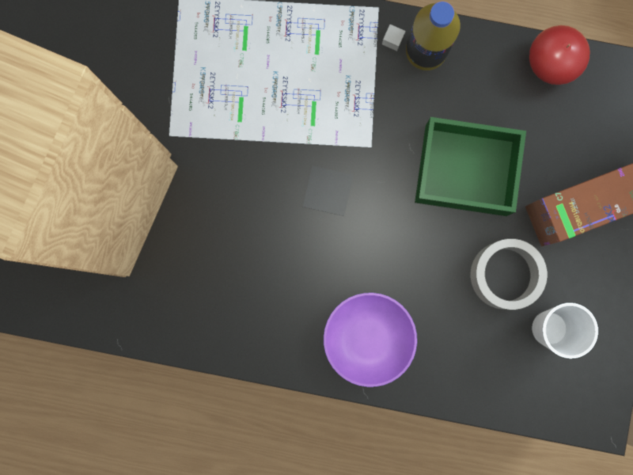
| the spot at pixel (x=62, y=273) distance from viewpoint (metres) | 1.24 |
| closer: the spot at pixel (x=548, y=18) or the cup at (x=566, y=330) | cup at (x=566, y=330) |
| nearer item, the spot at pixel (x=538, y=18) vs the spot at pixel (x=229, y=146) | spot at pixel (x=229, y=146) |
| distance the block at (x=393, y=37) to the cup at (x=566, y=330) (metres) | 0.49 |
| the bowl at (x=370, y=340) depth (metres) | 1.23 |
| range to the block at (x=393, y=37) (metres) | 1.24 |
